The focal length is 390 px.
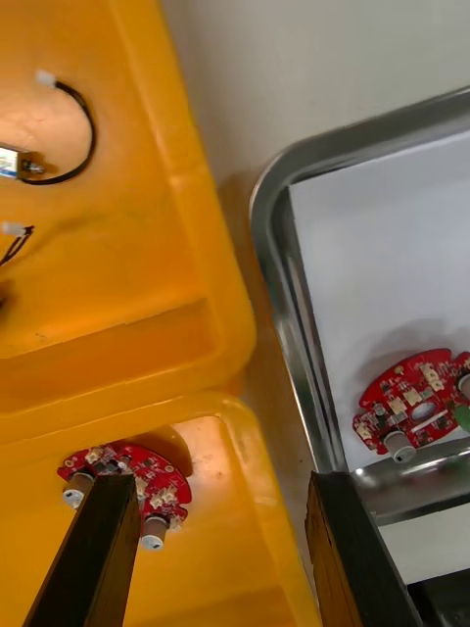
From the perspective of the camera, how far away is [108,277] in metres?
0.23

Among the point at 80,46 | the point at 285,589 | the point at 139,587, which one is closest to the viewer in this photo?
the point at 80,46

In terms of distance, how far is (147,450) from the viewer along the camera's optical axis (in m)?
0.25

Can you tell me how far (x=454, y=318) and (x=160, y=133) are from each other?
0.21m

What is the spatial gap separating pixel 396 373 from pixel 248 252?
12.0 centimetres

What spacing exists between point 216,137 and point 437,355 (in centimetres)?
18.4

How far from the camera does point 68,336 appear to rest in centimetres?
23.7

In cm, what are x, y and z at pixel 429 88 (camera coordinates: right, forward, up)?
(10.8, 20.1, 11.4)

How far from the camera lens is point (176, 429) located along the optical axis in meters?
0.26

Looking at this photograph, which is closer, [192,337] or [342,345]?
[192,337]

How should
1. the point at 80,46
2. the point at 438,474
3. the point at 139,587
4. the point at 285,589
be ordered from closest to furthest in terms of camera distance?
1. the point at 80,46
2. the point at 285,589
3. the point at 438,474
4. the point at 139,587

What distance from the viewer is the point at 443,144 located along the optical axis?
208 mm

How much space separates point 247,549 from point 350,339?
193 millimetres

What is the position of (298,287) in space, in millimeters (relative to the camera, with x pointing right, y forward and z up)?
(43, 230, 10)

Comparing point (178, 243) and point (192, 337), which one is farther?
point (178, 243)

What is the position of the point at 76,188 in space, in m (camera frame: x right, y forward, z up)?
(-0.081, 0.208, 0.062)

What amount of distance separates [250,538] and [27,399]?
213mm

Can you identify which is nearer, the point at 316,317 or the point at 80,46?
the point at 80,46

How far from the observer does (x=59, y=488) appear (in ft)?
0.90

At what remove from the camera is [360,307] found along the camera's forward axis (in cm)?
23.9

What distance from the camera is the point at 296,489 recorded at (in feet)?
0.94

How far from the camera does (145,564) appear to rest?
30.6 centimetres

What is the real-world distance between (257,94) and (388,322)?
15.5cm
